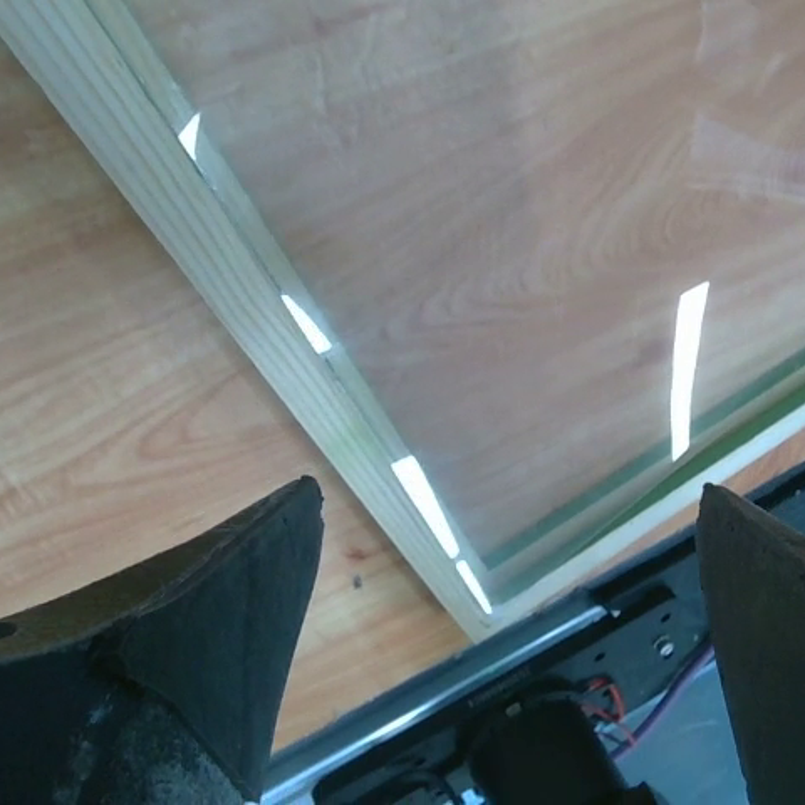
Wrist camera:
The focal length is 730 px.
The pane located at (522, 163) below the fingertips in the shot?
No.
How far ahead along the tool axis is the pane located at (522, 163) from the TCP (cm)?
Looks like 10.0 cm.
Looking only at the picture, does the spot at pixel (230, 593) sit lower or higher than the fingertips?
In the picture, the spot at pixel (230, 593) appears lower than the fingertips.
